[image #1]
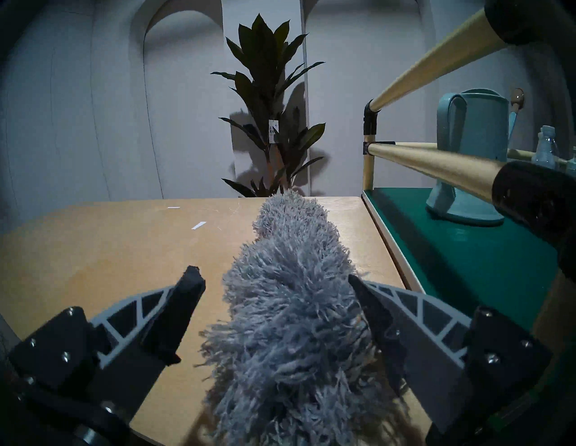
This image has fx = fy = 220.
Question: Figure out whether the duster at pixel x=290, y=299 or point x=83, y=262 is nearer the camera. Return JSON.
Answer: {"answer": "duster at pixel x=290, y=299"}

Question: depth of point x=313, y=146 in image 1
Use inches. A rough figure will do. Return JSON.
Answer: {"answer_in": 60}

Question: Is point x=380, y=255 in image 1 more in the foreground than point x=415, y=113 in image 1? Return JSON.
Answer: {"answer": true}

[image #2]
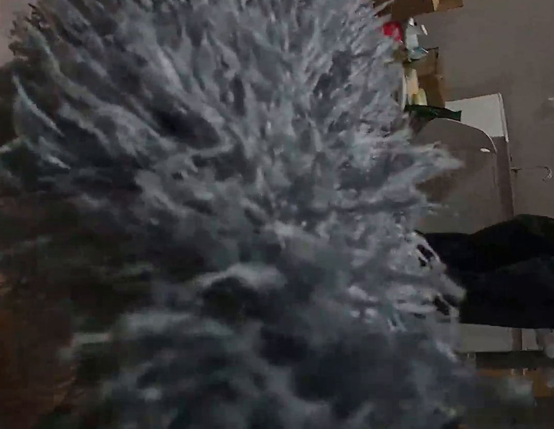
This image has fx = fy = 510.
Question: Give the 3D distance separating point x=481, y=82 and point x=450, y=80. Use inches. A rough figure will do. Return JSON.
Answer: {"answer_in": 9}

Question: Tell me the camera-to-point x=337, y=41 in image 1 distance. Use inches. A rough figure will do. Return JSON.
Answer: {"answer_in": 50}

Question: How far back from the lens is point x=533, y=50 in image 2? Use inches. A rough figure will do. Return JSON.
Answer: {"answer_in": 137}

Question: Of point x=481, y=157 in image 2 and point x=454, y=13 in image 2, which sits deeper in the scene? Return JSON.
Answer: {"answer": "point x=454, y=13 in image 2"}

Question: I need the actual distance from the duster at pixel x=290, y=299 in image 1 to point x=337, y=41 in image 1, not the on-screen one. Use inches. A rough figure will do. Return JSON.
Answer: {"answer_in": 67}

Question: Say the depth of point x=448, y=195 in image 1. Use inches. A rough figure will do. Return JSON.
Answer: {"answer_in": 13}

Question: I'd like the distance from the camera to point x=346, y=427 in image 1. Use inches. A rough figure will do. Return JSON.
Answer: {"answer_in": 3}

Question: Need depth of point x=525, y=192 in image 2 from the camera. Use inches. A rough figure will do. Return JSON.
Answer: {"answer_in": 157}

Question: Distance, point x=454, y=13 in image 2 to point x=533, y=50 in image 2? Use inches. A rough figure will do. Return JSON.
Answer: {"answer_in": 25}

